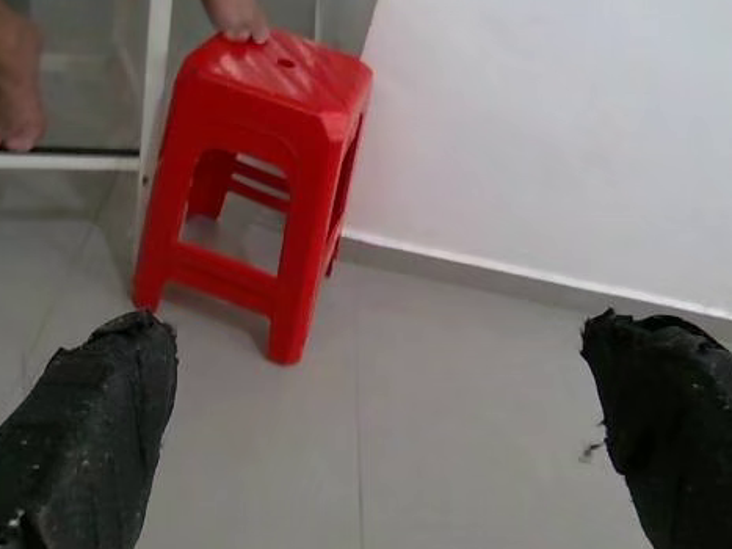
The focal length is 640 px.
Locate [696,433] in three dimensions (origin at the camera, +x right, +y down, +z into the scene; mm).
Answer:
(38, 18, 77)

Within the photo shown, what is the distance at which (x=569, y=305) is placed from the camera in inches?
56.57

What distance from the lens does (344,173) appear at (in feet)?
3.643

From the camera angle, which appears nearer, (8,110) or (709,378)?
(709,378)

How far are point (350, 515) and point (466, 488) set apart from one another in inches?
7.84

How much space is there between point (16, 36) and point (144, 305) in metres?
0.452

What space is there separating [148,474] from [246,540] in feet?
2.756

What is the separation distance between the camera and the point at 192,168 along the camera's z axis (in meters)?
0.923

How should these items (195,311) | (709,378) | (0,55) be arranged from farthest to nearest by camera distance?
(195,311) → (0,55) → (709,378)

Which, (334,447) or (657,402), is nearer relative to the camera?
(657,402)

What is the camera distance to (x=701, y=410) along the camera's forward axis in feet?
0.251

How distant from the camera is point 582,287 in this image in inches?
55.60

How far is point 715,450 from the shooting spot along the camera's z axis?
73 mm

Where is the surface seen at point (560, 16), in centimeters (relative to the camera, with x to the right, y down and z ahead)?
(30.7, -40.9, 102.9)

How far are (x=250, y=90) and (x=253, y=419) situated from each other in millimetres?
493

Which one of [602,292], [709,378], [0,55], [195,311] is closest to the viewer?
[709,378]

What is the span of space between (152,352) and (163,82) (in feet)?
2.975

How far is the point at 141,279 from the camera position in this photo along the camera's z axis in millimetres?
1041

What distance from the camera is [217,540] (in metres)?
0.840

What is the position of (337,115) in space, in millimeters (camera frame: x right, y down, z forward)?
(-39, -214, 861)

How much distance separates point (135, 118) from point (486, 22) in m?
0.576

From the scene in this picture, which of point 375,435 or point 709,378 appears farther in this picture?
point 375,435

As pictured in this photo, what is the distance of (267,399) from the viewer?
3.360 ft
